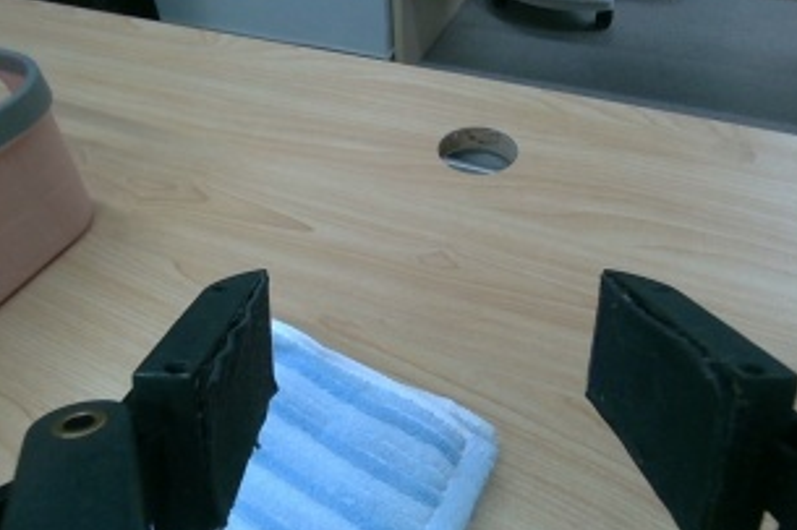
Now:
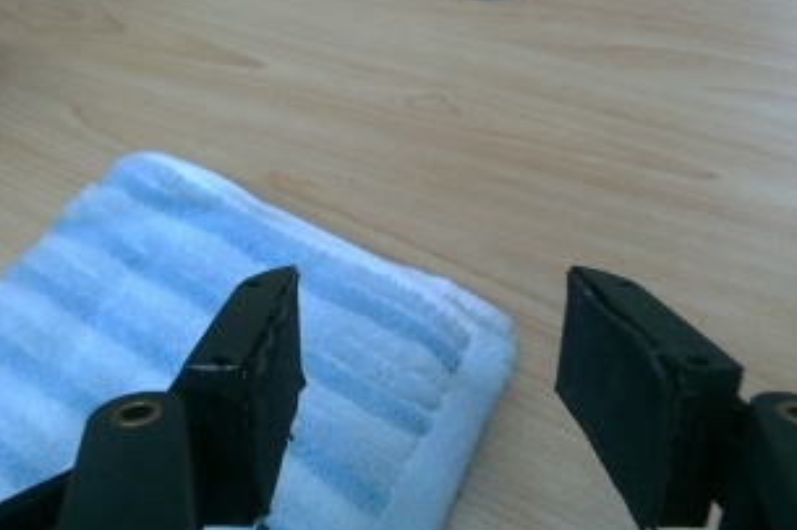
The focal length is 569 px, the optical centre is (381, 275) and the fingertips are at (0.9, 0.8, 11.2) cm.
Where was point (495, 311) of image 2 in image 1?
[483, 422]
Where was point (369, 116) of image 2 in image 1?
[392, 270]
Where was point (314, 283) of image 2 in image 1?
[361, 403]
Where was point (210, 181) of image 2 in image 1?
[289, 332]
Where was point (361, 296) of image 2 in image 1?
[394, 413]
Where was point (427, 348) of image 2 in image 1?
[437, 449]
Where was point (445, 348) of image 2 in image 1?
[449, 449]
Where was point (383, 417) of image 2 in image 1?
[410, 496]
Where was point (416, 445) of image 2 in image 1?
[432, 514]
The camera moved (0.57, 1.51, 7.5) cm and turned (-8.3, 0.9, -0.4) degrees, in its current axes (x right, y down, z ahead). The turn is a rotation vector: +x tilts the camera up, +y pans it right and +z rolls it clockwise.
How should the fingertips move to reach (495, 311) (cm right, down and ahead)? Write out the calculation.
Match in image 1: (483, 422)
Lens distortion: small
With the camera's turn undone = (483, 422) rotated by (8.3, -0.9, 0.4) degrees = (471, 337)
Disparity in y = 337 - 311 = 26 px
Pixels from centre = 337 - 275 = 62 px
Depth = (focal length × move down - pixels from centre × move ahead) / disparity = (569 × 1.51 - 62 × 7.5) / 26 = (859.19 - 465) / 26 = 394.19 / 26 = 15.2 cm
Right of the camera = (x - centre x) × depth / focal length = (495 - 381) × 15.2 / 569 = 3.0 cm
Down from the camera = (y - centre y) × depth / focal length = (311 - 275) × 15.2 / 569 = 1.0 cm
From the fingertips = (right, down, depth) - fingertips = (3.0, 1.0, 15.2) - (0.9, 0.8, 11.2) = (2.1, 0.2, 4.0) cm
Between the fingers? no
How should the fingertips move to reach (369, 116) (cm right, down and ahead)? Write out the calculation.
Match in image 1: (392, 270)
Lens distortion: small
With the camera's turn undone = (392, 270) rotated by (8.3, -0.9, 0.4) degrees = (383, 187)
Disparity in y = 187 - 116 = 71 px
Pixels from centre = 187 - 275 = -88 px
Depth = (focal length × move down - pixels from centre × move ahead) / disparity = (569 × 1.51 - (-88) × 7.5) / 71 = (859.19 - (-660)) / 71 = 1519.19 / 71 = 21.4 cm
Right of the camera = (x - centre x) × depth / focal length = (369 - 381) × 21.4 / 569 = -0.5 cm
Down from the camera = (y - centre y) × depth / focal length = (116 - 275) × 21.4 / 569 = -6.0 cm
From the fingertips = (right, down, depth) - fingertips = (-0.5, -6.0, 21.4) - (0.9, 0.8, 11.2) = (-1.4, -6.8, 10.2) cm
Between the fingers? no
